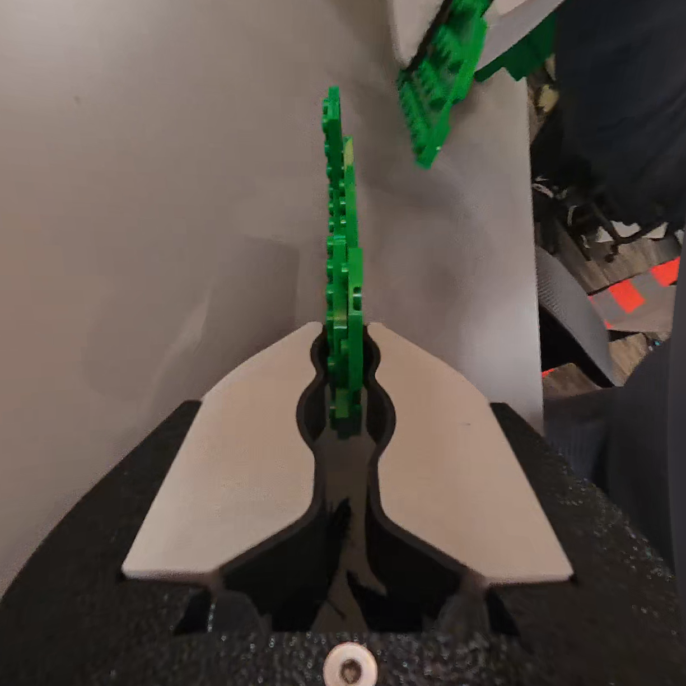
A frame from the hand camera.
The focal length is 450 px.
1. At what distance from the camera does the surface at (557, 238) appear in metres? A rough figure will do.
2.62
2. what depth is the surface at (220, 488) at
[metres] A rough figure will do.
0.07
3. For this image, determine the depth of the surface at (295, 603). [metres] A rough figure will do.
0.13
4. whether the surface at (630, 381) is farther from the viewer than the surface at (38, 325)
Reply YES or NO.
YES
5. Is the surface at (73, 405) more distant from the camera than 0.3 metres? Reply YES or NO.
NO
6. what's the real distance the surface at (557, 238) to the surface at (630, 381)
[metres] A rough figure will do.
2.65
7. Please report the distance between the lens and the surface at (281, 302). [metres] A rough figure will do.
0.17
8. How far is the surface at (220, 488) located from the surface at (38, 325) in metres? A rough figure will do.
0.07
